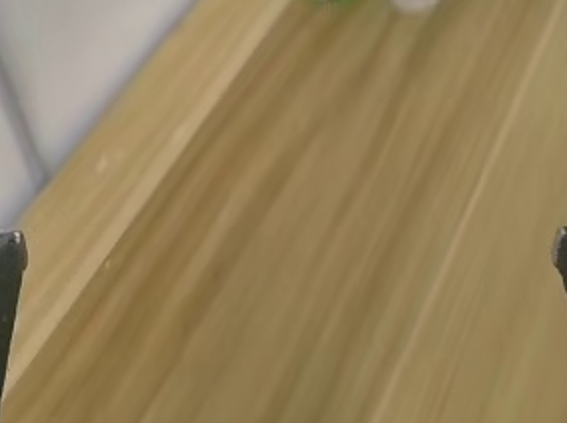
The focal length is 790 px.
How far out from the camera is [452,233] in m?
0.35

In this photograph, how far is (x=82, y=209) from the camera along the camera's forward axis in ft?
1.24

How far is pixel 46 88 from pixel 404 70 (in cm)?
18.2

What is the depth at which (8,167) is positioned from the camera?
1.180 feet

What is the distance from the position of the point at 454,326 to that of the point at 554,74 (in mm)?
154

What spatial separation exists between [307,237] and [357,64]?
114 mm

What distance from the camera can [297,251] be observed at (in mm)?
353

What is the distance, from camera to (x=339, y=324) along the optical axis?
1.077ft

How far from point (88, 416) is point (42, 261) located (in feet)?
0.27

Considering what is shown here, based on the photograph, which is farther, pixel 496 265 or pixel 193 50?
pixel 193 50

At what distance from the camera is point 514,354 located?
31.3 centimetres

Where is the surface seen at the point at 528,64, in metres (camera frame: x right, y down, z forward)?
(0.124, -0.075, 0.408)

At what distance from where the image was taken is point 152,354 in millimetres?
327

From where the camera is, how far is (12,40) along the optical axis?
336 mm

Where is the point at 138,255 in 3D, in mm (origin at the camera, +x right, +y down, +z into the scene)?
(-67, 20, 358)

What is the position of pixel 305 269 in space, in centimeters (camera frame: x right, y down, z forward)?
(0.9, 2.5, 34.6)

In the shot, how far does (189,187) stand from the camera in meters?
0.38

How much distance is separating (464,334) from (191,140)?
0.543 feet

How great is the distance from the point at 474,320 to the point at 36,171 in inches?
8.49
